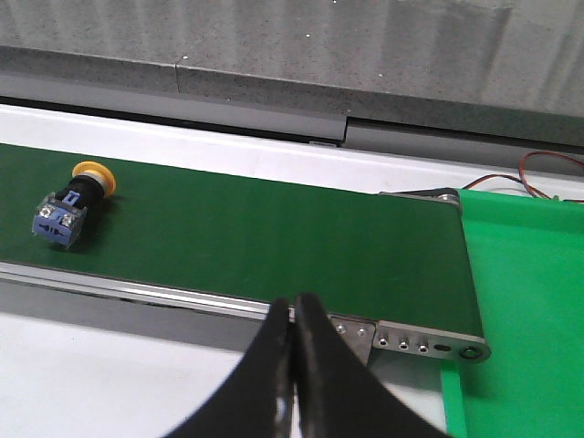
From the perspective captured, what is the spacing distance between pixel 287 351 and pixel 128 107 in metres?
0.62

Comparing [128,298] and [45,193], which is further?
[45,193]

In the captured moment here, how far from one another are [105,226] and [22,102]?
1.300 ft

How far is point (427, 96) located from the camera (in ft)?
1.85

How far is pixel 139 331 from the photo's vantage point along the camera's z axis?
0.40 metres

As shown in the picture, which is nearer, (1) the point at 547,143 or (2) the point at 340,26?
(1) the point at 547,143

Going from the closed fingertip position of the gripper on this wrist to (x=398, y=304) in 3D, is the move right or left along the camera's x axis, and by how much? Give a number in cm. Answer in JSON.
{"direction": "right", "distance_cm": 8.1}

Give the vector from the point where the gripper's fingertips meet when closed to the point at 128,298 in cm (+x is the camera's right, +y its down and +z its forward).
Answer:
(-12.9, 3.9, 23.7)

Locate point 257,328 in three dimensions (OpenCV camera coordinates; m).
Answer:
(-0.027, 0.105, 0.391)

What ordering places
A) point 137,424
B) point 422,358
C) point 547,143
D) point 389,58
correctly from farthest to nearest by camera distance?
1. point 389,58
2. point 547,143
3. point 422,358
4. point 137,424

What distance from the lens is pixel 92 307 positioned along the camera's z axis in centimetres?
41.5

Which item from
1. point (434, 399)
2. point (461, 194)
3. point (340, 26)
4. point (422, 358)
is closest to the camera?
point (434, 399)

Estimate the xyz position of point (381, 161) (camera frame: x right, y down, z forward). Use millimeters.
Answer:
(127, -65, 616)

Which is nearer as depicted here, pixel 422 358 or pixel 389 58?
pixel 422 358

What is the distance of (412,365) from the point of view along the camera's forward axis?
0.39 m

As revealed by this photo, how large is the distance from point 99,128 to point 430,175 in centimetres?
46.2

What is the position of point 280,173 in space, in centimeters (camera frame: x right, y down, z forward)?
(-1.1, -4.5, 58.4)

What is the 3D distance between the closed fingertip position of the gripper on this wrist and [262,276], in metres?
0.25

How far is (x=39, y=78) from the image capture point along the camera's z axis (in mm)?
620

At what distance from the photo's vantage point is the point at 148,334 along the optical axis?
40.0cm

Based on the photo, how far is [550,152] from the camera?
596 millimetres

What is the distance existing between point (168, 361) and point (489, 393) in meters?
0.27

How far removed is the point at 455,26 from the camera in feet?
2.55

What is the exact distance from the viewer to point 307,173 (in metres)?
0.59

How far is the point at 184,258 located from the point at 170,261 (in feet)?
0.04

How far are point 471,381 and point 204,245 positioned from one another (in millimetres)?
248

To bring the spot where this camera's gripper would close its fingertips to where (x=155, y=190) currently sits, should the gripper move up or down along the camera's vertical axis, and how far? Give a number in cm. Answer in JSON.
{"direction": "up", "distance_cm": 4.9}
